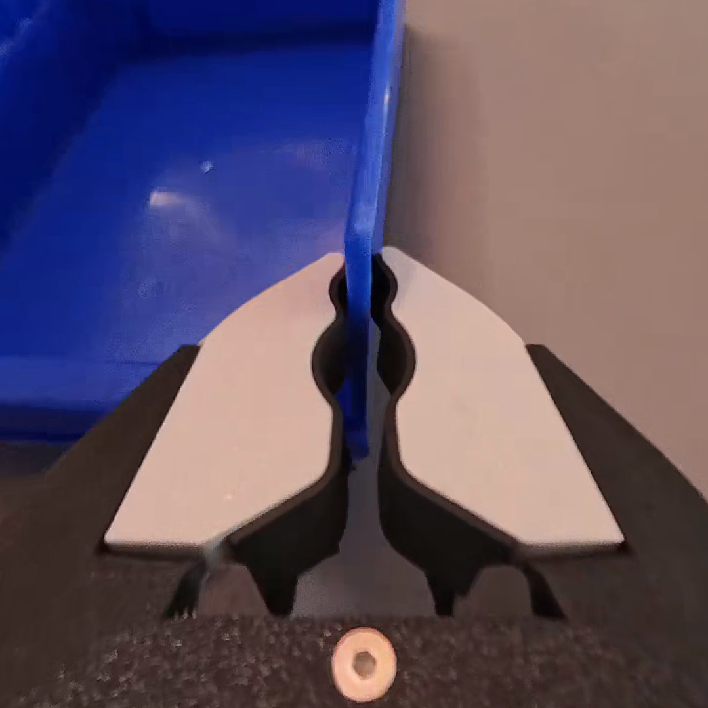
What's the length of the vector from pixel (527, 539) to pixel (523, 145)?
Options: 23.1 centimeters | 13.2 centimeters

23.1 centimeters

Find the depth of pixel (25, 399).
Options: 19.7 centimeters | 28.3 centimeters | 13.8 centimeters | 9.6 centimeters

13.8 centimeters

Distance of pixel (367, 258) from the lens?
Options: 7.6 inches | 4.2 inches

4.2 inches

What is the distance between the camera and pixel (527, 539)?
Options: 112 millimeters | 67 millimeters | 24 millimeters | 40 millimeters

67 millimeters

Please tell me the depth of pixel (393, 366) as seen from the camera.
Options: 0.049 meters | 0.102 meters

0.102 meters

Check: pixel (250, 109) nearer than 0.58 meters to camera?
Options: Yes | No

Yes

